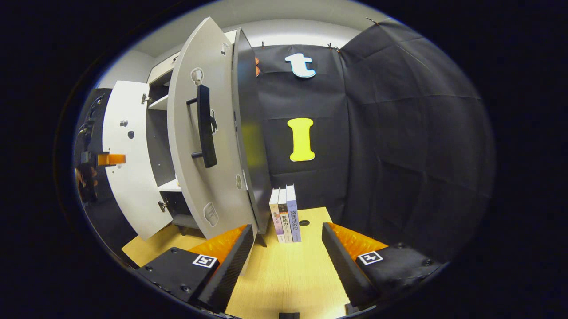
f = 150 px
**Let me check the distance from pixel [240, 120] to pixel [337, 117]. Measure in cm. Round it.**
67 centimetres

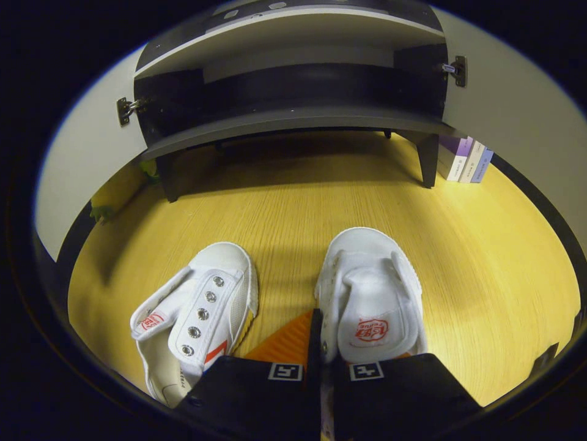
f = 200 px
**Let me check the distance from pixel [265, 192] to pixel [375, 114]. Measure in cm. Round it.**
20 centimetres

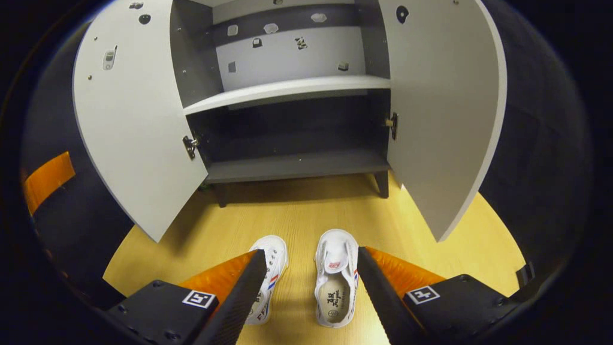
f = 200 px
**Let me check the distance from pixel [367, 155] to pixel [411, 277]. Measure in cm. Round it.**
39 centimetres

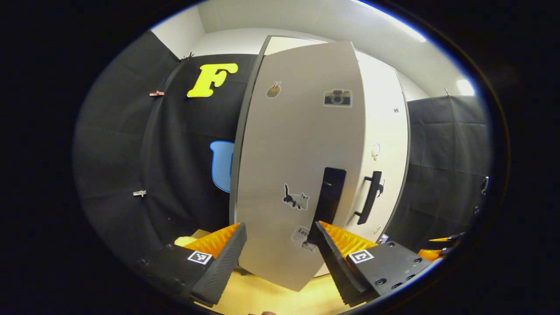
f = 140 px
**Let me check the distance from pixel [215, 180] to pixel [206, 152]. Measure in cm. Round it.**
18 centimetres

